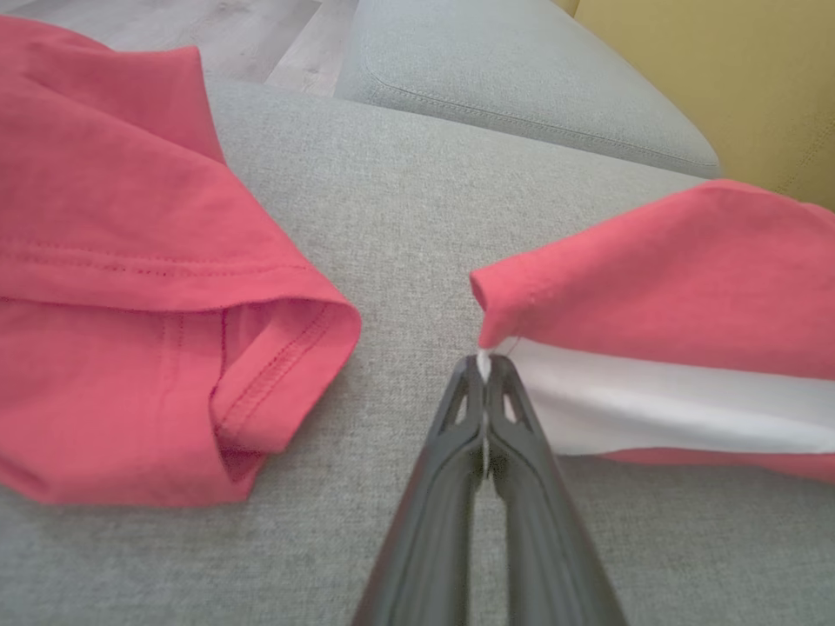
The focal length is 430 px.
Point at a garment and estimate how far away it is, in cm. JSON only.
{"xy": [716, 337], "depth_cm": 14.7}
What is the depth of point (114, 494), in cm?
9.9
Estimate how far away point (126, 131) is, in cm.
13.6
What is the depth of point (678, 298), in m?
0.147
